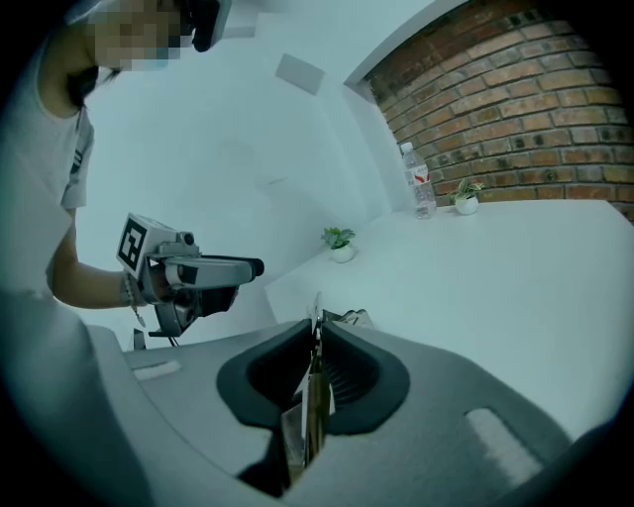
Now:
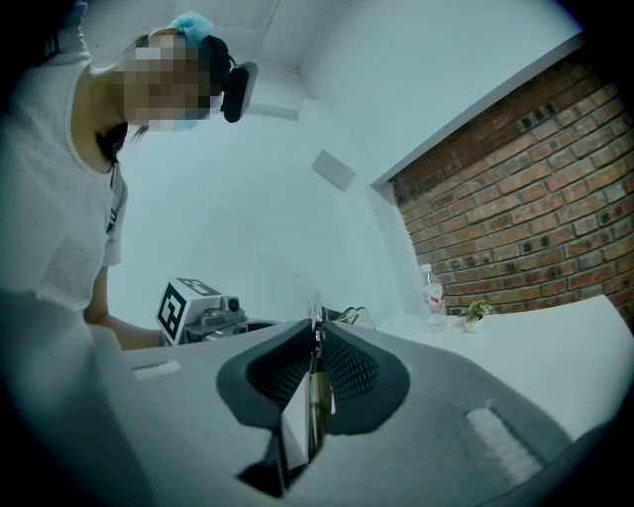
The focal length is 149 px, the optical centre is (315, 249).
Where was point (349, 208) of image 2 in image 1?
[323, 110]
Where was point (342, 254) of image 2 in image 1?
[319, 156]
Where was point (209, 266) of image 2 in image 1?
[181, 189]
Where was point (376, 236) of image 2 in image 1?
[355, 132]
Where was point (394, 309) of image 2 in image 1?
[381, 209]
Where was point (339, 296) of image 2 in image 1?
[320, 198]
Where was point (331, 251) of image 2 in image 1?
[306, 152]
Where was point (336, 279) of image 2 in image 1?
[315, 181]
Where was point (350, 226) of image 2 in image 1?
[325, 127]
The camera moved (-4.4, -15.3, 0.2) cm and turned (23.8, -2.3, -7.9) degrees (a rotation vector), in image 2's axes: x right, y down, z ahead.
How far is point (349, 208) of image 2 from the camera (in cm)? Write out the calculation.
Match in image 1: (323, 110)
Lens distortion: too large to triangulate
Estimated depth ≈ 80.2 cm
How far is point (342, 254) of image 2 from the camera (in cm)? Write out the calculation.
Match in image 1: (319, 156)
Lens distortion: too large to triangulate
Estimated depth ≈ 70.3 cm
